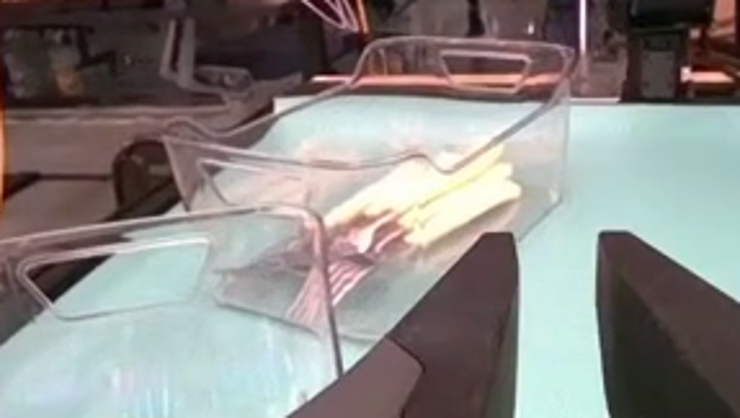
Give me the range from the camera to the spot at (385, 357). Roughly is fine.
Its depth is about 7 centimeters.
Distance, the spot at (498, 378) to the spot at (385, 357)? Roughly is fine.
The distance is about 1 centimeter.
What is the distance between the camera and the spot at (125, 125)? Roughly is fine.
I'd say 374 centimeters.
